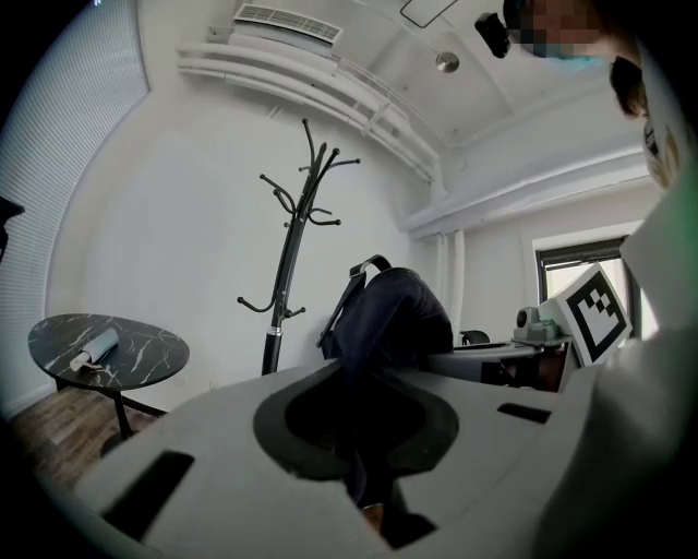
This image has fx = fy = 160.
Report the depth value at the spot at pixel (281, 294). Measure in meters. 0.474 meters
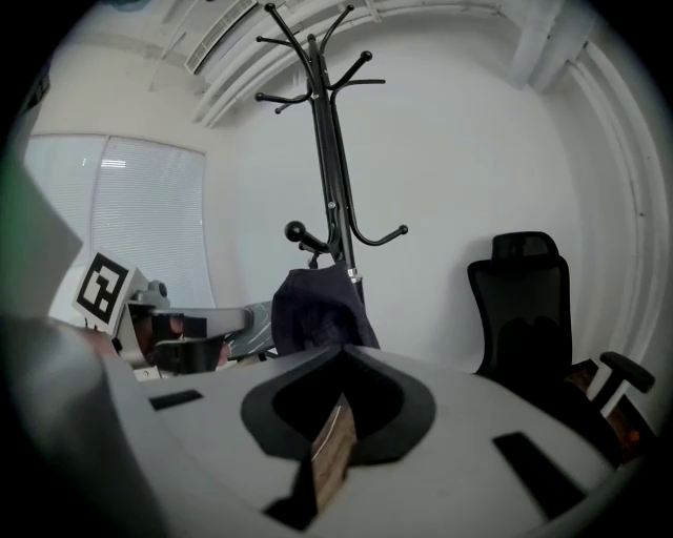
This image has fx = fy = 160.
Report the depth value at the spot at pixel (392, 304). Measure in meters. 0.883 meters
